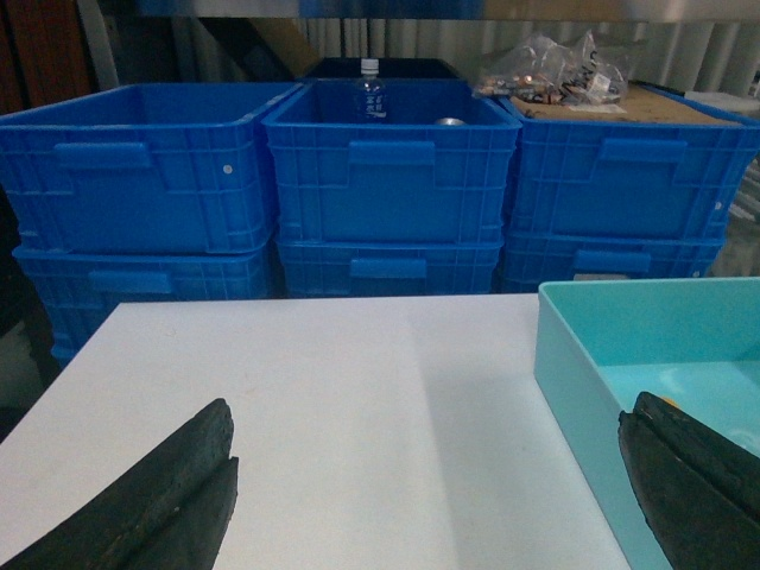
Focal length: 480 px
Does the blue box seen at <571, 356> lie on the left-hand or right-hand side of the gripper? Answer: My answer: right.
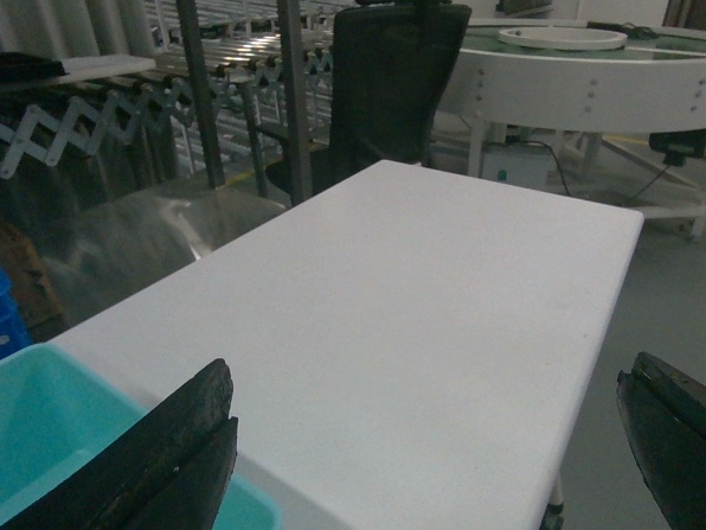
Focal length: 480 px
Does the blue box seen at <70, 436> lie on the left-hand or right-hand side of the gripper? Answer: My answer: left.
